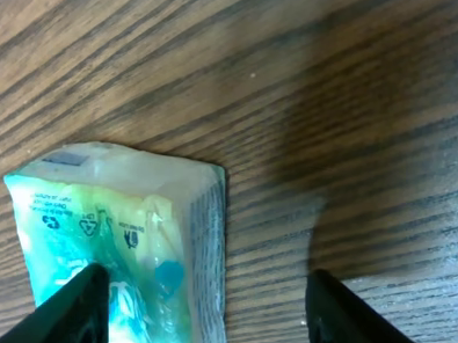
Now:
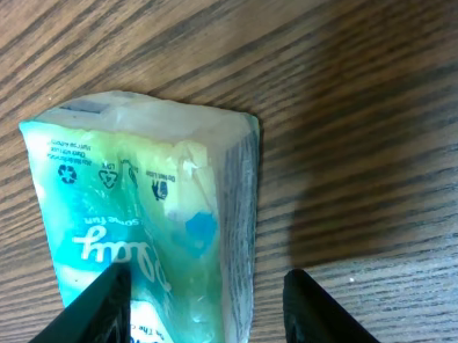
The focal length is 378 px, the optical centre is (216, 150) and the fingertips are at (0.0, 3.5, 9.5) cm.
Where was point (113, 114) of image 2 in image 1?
[91, 167]
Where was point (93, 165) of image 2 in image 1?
[74, 215]
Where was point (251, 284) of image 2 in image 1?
[221, 320]
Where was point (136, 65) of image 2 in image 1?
[107, 127]
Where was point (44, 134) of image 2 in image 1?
[28, 188]
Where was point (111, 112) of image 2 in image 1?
[90, 165]
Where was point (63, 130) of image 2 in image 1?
[45, 183]
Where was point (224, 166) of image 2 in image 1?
[189, 216]
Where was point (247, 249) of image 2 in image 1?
[216, 288]
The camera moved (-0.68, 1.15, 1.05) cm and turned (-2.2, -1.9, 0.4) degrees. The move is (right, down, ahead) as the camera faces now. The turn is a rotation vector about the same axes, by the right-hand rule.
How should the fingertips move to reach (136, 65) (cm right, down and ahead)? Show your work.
Same point in image 1: (107, 127)
Lens distortion: small
Corrected for the turn = (107, 127) rotated by (2.2, 1.9, -0.4) degrees = (120, 113)
Shift in y = 113 - 65 = 48 px
Pixels from centre = 113 - 150 = -37 px
Depth = (focal length * move down - pixels from centre * move ahead) / shift = (378 * 1.15 - (-37) * 1.05) / 48 = (434.7 - (-38.85)) / 48 = 473.55 / 48 = 9.9 cm
Right of the camera = (x - centre x) * depth / focal length = (136 - 216) * 9.9 / 378 = -2.1 cm
Down from the camera = (y - centre y) * depth / focal length = (65 - 150) * 9.9 / 378 = -2.2 cm
Offset = (right, down, depth) - fingertips = (-2.1, -2.2, 9.9) - (0.0, 3.5, 9.5) = (-2.1, -5.7, 0.4) cm
Between the fingers? no
